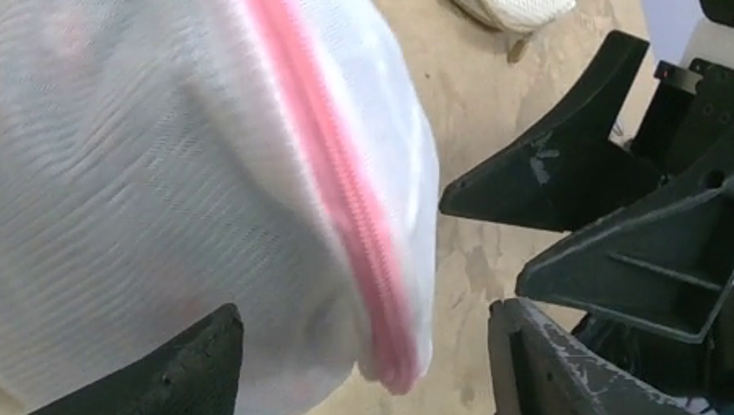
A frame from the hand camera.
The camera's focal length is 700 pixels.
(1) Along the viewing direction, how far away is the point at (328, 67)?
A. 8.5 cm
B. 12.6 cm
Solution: B
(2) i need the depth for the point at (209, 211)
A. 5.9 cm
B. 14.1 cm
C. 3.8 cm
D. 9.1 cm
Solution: B
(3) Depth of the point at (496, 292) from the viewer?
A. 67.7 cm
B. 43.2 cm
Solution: B
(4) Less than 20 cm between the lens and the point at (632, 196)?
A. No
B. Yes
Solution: A
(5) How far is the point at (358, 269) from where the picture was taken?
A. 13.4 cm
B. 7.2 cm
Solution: A
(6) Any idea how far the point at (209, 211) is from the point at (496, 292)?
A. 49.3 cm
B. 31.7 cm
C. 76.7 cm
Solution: B
